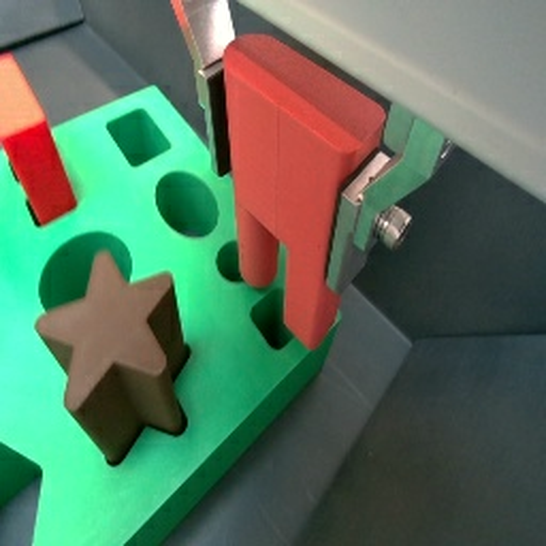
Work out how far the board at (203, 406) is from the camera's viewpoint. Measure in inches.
6.7 in.
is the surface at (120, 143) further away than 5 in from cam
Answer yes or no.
yes
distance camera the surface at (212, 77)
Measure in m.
The depth is 0.136 m.
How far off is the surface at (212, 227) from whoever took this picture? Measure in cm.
About 26.0 cm from the camera.
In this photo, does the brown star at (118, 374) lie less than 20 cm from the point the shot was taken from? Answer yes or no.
yes
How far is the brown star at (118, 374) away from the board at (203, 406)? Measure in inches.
Looks like 2.1 in.
